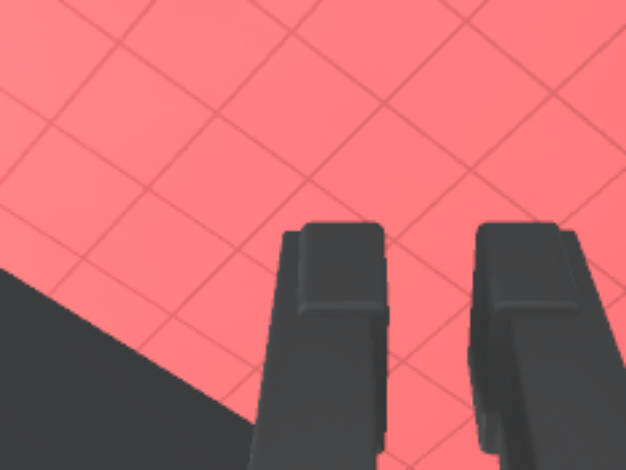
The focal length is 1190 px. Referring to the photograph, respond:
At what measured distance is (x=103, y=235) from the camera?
0.447m

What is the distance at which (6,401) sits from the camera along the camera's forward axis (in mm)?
927

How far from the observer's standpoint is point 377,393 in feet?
0.419

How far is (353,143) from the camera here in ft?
1.378

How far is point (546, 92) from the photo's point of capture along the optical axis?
1.328ft

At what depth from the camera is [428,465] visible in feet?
1.669

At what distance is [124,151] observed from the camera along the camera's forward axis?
1.397ft

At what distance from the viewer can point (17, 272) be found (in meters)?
0.459
